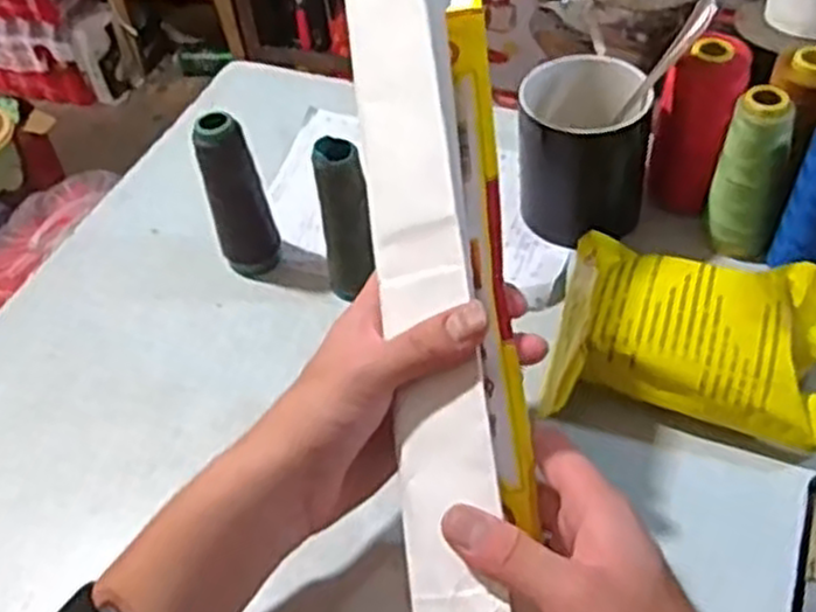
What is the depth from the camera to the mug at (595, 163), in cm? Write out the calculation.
Edges: (573, 55), (573, 248)
Physical span across the line of sight ≈ 12.4 cm
Span in the image = 248 - 55 = 193 px
Focal length ≈ 880 px
Distance = focal length × physical span / span in the image = 880 × 12.4 / 193 = 56.5 cm
